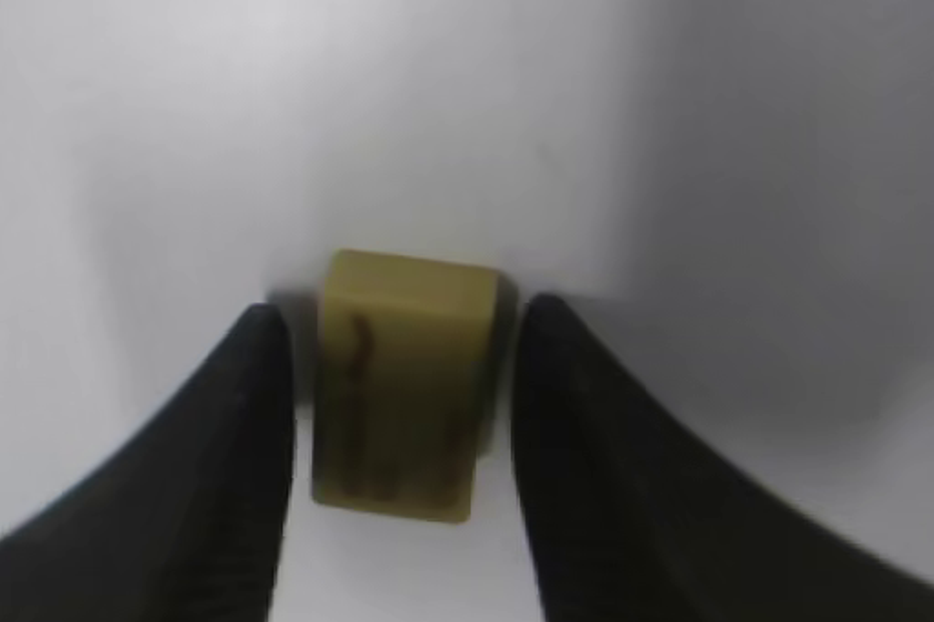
- length (the eraser located at x=398, y=382): 0.032 meters.
- the eraser located at x=398, y=382 est. width: 0.020 meters.
